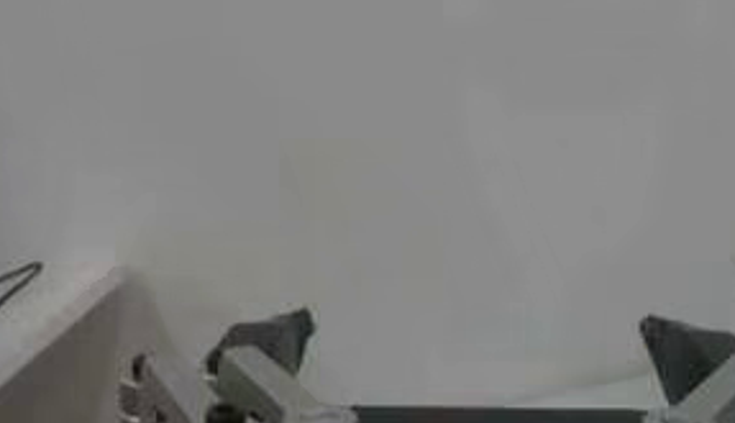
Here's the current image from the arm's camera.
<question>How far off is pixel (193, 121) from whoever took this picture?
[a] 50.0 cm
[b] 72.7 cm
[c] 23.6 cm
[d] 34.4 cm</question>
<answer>b</answer>
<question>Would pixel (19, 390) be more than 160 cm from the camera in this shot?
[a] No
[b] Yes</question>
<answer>a</answer>
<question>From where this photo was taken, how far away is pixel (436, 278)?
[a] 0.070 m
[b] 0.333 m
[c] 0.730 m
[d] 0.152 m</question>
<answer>c</answer>
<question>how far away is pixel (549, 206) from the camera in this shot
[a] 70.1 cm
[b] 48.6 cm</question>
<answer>a</answer>
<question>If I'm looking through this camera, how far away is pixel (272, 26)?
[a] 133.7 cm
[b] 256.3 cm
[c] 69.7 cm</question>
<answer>c</answer>
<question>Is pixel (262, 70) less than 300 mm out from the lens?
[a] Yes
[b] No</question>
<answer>b</answer>
